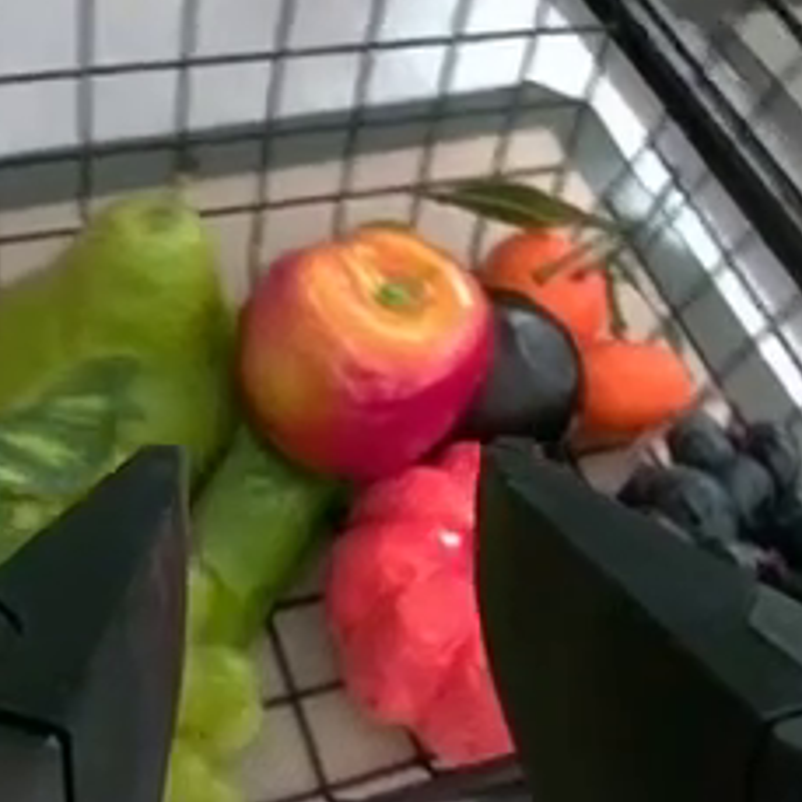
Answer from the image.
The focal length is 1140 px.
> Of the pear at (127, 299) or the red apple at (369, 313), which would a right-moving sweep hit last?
the red apple
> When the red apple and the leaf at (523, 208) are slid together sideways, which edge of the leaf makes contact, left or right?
left
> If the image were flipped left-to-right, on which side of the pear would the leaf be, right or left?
left
